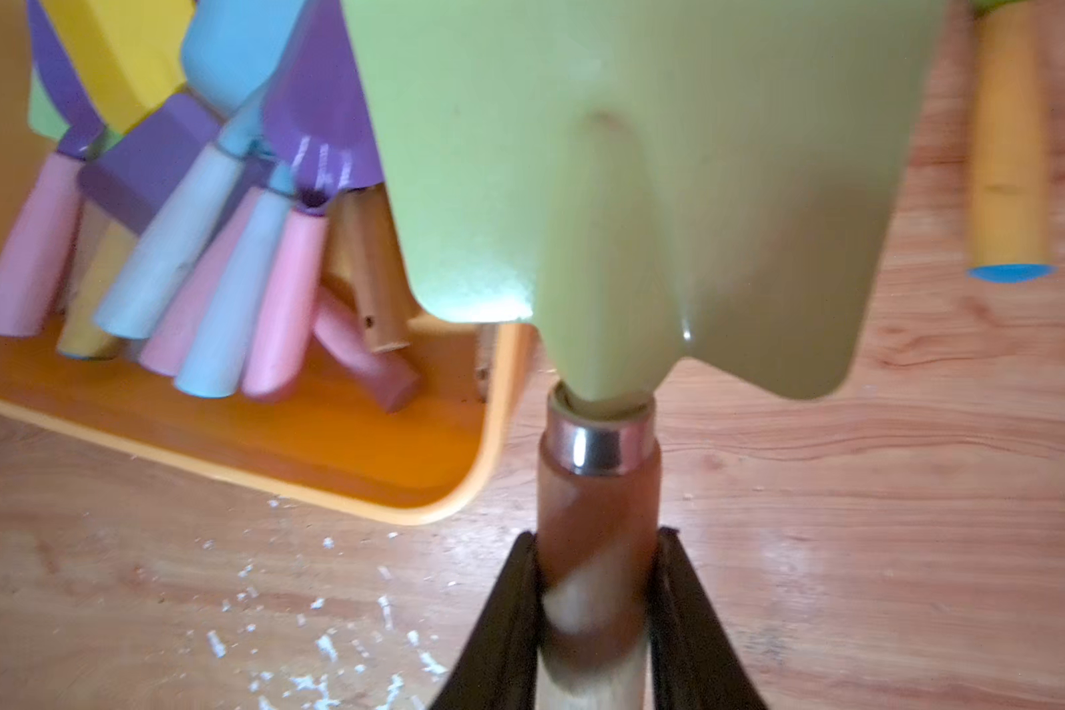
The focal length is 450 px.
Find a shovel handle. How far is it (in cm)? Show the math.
Position in the image: (1008, 119)
Opposite edges: (1007, 3), (1011, 282)
Apparent size = sqrt((1011 - 1007)**2 + (282 - 3)**2) = 279 px
Physical size ~ 10.5 cm
Distance from the camera = focal length * physical size / apparent size = 450 * 10.5 / 279 = 16.9 cm
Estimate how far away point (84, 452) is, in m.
0.336
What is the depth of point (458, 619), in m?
0.284
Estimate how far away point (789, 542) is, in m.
0.235
